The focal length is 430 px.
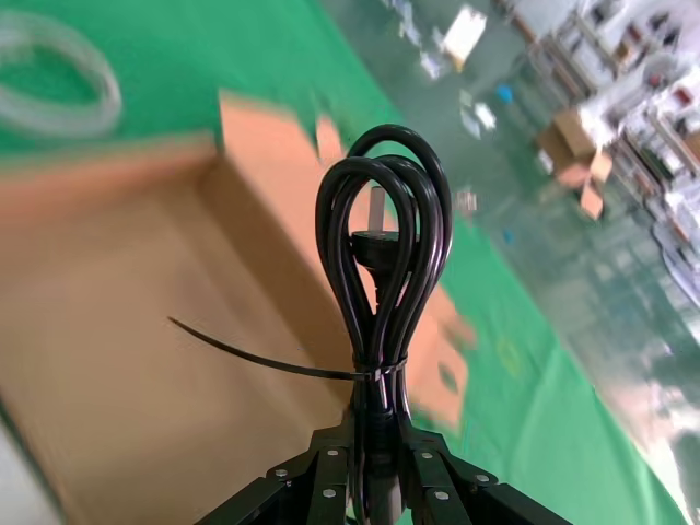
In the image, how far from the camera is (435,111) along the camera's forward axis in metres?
2.977

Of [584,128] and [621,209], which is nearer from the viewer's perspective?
[584,128]

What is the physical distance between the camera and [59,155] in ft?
0.948

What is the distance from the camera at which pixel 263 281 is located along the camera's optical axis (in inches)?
13.26

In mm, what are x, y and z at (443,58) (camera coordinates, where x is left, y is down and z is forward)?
(-781, -1774, 3654)

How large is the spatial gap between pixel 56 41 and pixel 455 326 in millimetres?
446

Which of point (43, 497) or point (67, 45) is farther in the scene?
point (67, 45)

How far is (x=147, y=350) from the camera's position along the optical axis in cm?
26.0

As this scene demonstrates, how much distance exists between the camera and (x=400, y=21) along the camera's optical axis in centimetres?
340.8

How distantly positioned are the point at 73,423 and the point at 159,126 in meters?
0.243

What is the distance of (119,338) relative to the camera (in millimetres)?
253

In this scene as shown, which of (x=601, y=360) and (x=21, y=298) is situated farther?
(x=601, y=360)

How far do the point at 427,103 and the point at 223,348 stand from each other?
116.28 inches

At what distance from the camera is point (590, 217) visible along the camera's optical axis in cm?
431.5

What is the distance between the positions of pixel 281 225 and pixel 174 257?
0.079 meters

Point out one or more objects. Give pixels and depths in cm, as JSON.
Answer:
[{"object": "bare box floor", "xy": [120, 328], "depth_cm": 25.7}, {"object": "coil", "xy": [383, 245], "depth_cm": 13.3}]

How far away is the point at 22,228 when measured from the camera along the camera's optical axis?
0.811ft

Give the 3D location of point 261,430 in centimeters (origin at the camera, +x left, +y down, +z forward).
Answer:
(6.0, 10.9, 28.2)
